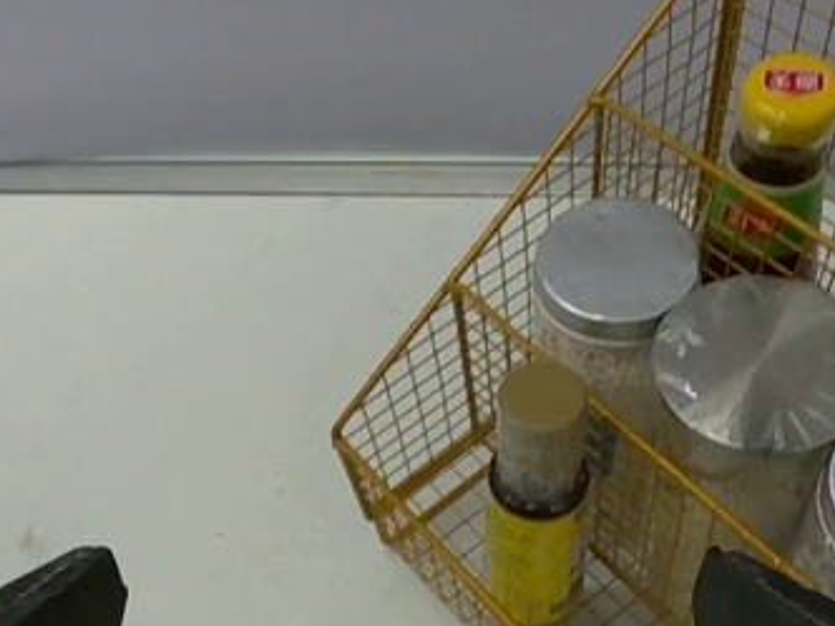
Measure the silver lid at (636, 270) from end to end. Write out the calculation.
True size ~ 5.5 cm
Endpoints: (534, 270), (697, 270)
Size in the image = 697 - 534 = 163 px
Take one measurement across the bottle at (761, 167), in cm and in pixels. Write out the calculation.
True size ~ 3.2 cm
Endpoints: (728, 162), (822, 179)
Size in the image = sqrt((822 - 728)**2 + (179 - 162)**2) = 96 px
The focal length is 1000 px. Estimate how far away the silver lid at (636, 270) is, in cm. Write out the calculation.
Depth = focal length * true size / size in the image = 1000 * 5.5 / 163 = 33.7 cm
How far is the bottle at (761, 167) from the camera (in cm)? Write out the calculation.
Depth = focal length * true size / size in the image = 1000 * 3.2 / 96 = 33.3 cm
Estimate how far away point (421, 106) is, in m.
0.62
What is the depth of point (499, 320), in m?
0.37
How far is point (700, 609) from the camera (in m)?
0.14
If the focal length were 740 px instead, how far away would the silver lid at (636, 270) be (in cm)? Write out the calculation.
Depth = focal length * true size / size in the image = 740 * 5.5 / 163 = 25.0 cm
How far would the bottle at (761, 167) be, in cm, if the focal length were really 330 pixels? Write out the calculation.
Depth = focal length * true size / size in the image = 330 * 3.2 / 96 = 11.0 cm
